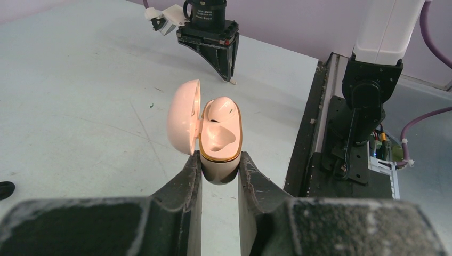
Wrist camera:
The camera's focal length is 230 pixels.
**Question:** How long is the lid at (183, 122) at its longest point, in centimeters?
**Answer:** 3.8

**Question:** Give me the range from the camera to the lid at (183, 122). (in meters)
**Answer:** 0.111

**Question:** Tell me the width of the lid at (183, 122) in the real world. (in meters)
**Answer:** 0.016

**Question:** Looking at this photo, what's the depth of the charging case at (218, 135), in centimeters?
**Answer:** 12.3

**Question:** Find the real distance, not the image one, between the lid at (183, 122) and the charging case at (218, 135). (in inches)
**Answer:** 0.9

